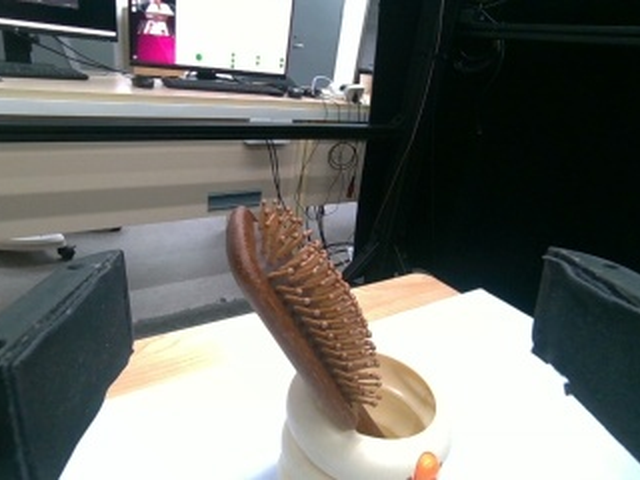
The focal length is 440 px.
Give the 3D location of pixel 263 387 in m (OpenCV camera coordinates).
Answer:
(-0.053, 0.135, 0.397)

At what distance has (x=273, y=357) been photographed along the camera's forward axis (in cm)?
43.8

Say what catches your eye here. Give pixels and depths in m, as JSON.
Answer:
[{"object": "cream ribbed cup", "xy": [361, 441], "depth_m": 0.235}, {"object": "brown wooden hairbrush", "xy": [301, 301], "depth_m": 0.192}]

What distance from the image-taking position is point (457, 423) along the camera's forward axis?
0.394 meters

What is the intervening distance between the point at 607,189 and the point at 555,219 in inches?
6.31

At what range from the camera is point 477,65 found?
4.518ft

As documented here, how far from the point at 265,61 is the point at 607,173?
4.040 feet

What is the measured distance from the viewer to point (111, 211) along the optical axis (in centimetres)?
132.4

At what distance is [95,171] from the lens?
1.237 m

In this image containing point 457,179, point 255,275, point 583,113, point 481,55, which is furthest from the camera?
point 457,179

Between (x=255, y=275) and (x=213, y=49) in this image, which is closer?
(x=255, y=275)

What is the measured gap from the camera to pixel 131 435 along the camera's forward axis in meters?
0.324

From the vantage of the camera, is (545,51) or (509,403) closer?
(509,403)

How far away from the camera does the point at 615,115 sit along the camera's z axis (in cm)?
114.3

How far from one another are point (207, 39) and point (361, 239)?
0.937m

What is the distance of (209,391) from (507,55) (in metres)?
1.369

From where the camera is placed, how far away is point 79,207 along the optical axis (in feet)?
4.142

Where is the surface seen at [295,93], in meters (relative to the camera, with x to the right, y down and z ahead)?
(-0.098, -0.555, 1.637)
